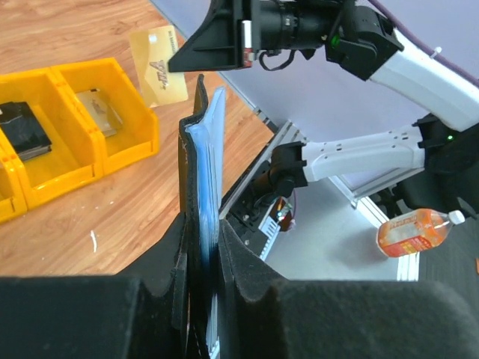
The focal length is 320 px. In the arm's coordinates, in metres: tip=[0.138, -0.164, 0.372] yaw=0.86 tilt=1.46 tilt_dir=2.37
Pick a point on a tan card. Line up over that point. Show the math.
Tan card: pixel (154, 41)
Where the gripper would land: (66, 326)
Offset right in the picture: about -0.014 m, after correcting for the viewing angle (in raw pixels, the point is right of the landing spot)
Offset up in the picture: about 0.264 m
Picture right, in the arm's axes = (cos(yaw), sin(yaw)) = (cos(0.86), sin(0.86)) = (0.652, 0.758)
Picture up, in the arm's axes = (-sin(yaw), cos(yaw)) = (-0.758, 0.652)
Move = offset right * picture right + offset up * picture up = -0.014 * (0.652, 0.758) + 0.264 * (-0.758, 0.652) = (-0.209, 0.162) m
Target = tip + move = (0.138, -0.164) + (-0.209, 0.162) = (-0.071, -0.002) m
Length of the move = sqrt((-0.209)^2 + 0.162^2) = 0.264 m
Lined up before moving (within 0.02 m)? 0.264 >= 0.02, so no
